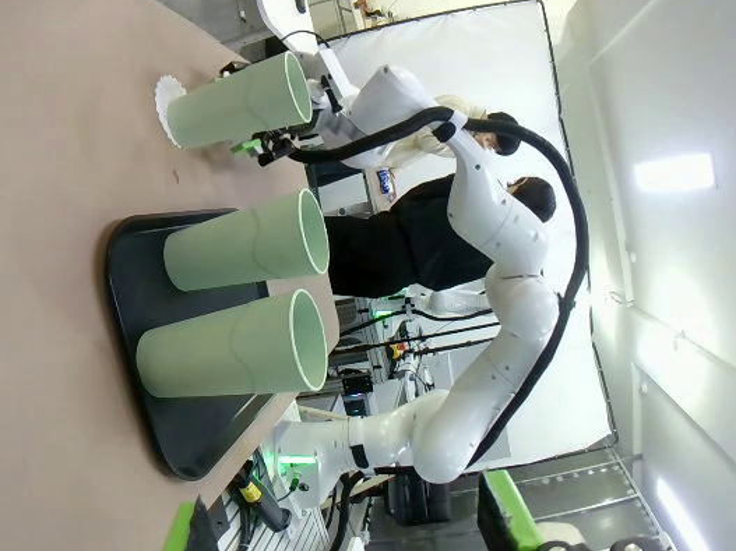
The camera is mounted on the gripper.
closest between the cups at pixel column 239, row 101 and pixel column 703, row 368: cups at pixel column 239, row 101
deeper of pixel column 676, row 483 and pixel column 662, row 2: pixel column 676, row 483
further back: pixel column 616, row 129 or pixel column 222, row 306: pixel column 616, row 129
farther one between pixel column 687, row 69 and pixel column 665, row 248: pixel column 665, row 248
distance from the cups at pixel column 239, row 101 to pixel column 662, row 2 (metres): 3.13
